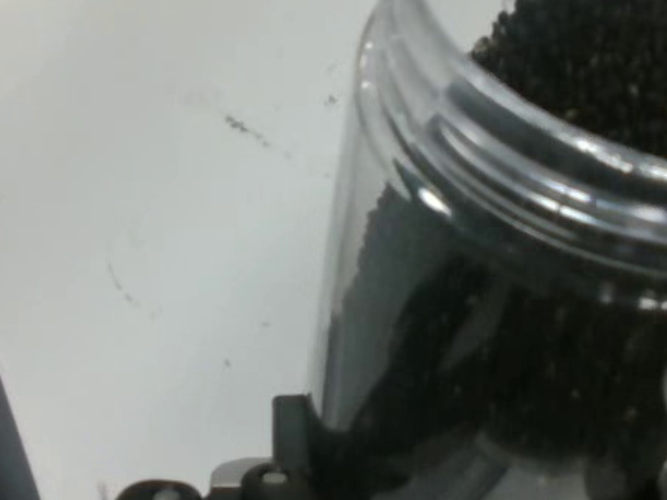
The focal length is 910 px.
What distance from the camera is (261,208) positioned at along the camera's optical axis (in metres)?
0.486

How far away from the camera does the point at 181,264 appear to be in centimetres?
50.1

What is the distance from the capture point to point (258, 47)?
1.704 feet

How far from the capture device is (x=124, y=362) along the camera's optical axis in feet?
1.641

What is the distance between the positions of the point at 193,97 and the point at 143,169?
0.169 feet

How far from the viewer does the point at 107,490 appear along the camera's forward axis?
1.573 feet

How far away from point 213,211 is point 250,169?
3.1cm

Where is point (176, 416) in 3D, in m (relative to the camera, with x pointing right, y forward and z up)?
(-0.082, 0.473, -0.088)

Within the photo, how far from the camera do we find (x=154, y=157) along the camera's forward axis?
1.749ft

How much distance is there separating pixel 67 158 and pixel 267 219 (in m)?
0.163

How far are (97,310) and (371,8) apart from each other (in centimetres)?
22.8

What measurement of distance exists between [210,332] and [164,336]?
0.030 meters

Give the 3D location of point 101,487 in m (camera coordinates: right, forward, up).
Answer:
(-0.125, 0.483, -0.128)

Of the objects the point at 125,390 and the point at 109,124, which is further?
the point at 109,124

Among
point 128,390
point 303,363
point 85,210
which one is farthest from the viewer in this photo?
point 85,210

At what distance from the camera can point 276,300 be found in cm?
46.4

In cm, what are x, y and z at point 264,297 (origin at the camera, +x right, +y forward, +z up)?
(-3.6, 46.8, -2.5)

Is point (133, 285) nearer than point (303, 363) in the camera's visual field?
No

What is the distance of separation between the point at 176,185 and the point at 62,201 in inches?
3.50

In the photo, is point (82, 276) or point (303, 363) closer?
point (303, 363)

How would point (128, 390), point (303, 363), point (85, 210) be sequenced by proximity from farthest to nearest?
point (85, 210) > point (128, 390) > point (303, 363)

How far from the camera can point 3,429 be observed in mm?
751

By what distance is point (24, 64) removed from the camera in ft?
2.012
